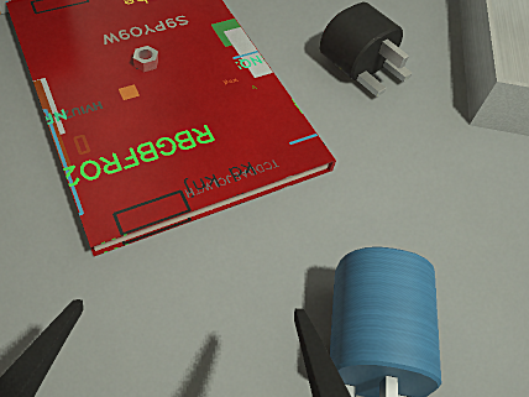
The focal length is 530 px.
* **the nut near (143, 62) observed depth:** 28.9 cm
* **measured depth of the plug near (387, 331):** 19.2 cm
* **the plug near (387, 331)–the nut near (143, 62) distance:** 19.1 cm
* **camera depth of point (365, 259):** 21.0 cm
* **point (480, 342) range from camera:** 23.9 cm
